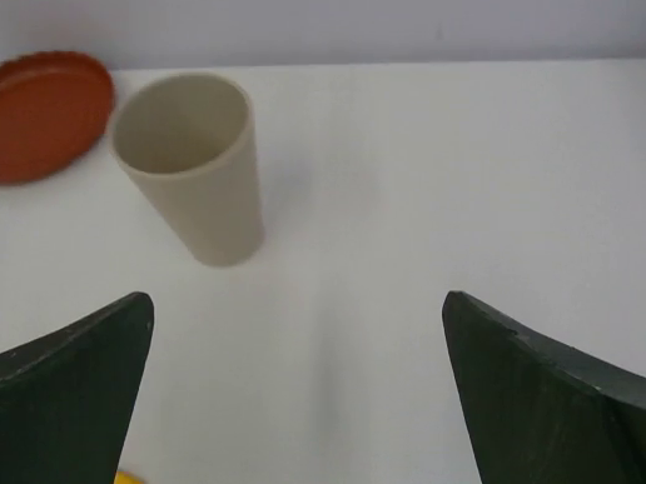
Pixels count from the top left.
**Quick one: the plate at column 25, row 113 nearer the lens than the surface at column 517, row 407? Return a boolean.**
False

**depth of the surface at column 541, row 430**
92 mm.

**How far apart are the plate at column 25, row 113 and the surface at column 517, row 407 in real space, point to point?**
545 mm.

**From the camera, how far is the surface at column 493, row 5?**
439 mm.

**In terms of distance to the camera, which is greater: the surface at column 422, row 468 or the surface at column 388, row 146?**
The surface at column 388, row 146.

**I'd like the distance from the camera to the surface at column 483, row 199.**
412 mm.

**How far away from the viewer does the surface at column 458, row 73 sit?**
496 mm.

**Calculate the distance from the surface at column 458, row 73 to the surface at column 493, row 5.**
72 mm.

